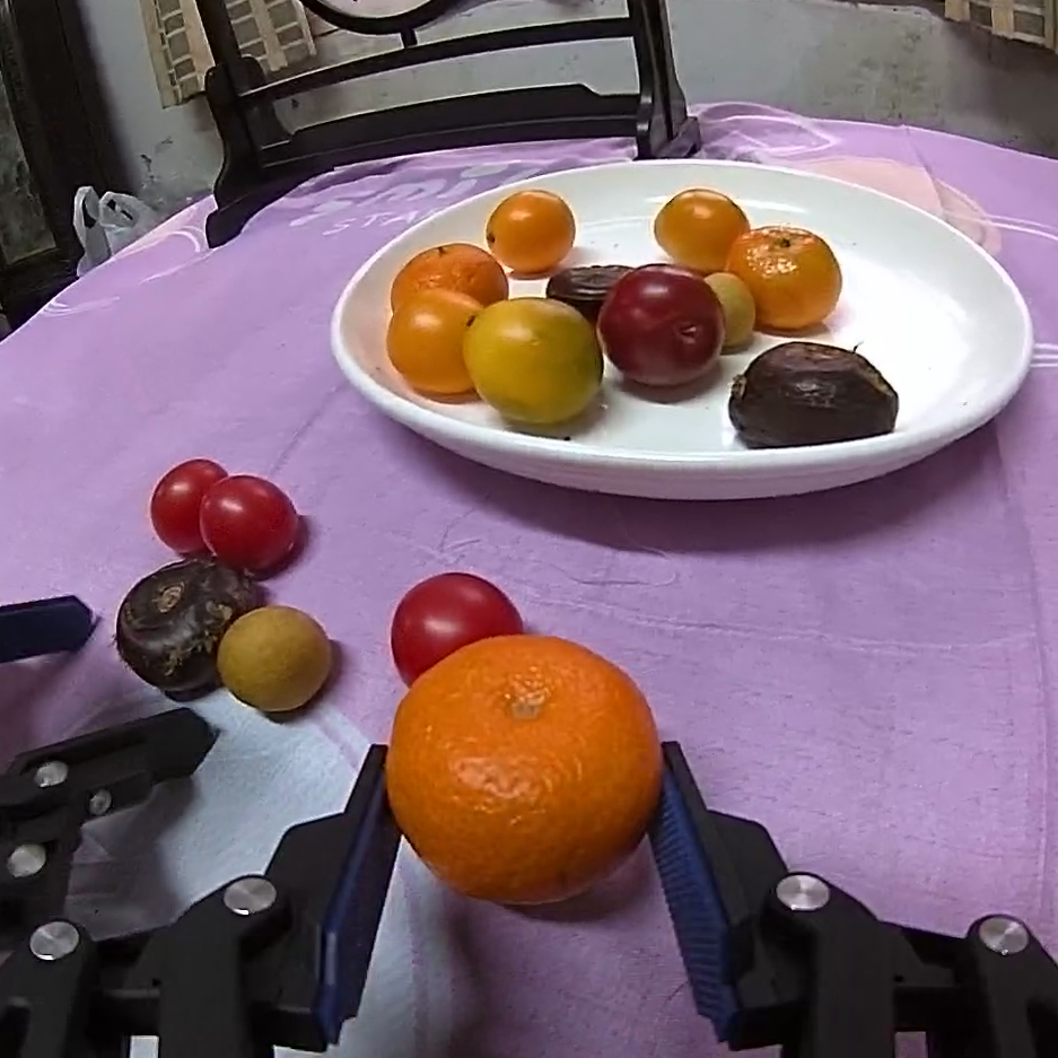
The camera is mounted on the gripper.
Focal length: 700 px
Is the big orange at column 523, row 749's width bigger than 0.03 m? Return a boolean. True
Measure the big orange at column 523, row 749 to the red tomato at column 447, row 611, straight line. Approximately 5.5 cm.
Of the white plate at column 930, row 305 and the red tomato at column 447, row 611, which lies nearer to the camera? That would be the red tomato.
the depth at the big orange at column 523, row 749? Its depth is about 9.8 cm.
